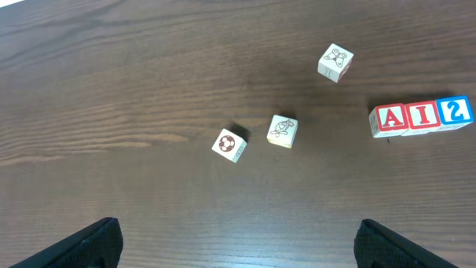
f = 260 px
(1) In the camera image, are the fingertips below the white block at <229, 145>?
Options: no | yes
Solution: yes
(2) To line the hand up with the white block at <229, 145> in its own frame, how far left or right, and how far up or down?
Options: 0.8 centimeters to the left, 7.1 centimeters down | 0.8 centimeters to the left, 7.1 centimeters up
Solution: 0.8 centimeters to the left, 7.1 centimeters down
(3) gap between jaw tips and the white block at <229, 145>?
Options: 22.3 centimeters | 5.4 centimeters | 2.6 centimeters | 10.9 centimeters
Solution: 22.3 centimeters
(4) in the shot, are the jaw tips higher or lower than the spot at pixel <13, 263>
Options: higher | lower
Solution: higher
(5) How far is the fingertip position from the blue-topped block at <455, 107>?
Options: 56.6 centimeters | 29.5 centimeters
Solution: 29.5 centimeters
